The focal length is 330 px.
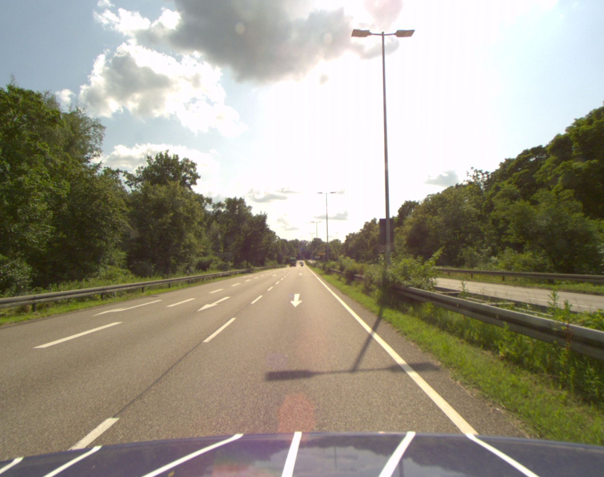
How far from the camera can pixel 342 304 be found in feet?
40.7

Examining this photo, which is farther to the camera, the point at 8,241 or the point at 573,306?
the point at 8,241

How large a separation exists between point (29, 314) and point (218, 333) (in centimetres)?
842

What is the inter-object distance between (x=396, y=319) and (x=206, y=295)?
1335 cm

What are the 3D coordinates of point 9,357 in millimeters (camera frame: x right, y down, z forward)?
(-5941, 2415, 6544)

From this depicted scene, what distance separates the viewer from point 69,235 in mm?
19755

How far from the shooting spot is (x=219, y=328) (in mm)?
8740

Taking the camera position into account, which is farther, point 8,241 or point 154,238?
point 154,238

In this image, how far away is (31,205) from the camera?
14.5 metres

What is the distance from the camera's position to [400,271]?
10.4 m

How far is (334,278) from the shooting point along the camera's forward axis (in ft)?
90.9

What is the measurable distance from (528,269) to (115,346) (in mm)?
26010

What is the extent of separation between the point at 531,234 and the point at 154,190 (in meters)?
30.9

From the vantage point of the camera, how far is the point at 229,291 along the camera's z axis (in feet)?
68.4

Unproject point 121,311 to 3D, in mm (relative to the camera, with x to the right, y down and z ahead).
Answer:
(-7312, 2977, 13227)

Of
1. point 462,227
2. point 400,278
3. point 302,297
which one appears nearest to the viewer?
point 400,278

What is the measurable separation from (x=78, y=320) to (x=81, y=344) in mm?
4806

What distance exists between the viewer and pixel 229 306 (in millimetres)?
13395

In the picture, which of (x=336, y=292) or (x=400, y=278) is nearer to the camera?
(x=400, y=278)

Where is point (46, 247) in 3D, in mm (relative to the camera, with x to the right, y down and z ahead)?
(-16147, 609, 20980)

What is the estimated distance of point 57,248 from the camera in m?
19.4

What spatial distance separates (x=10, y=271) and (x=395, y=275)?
1703 centimetres

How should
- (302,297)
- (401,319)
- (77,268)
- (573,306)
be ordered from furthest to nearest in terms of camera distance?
(77,268), (302,297), (573,306), (401,319)
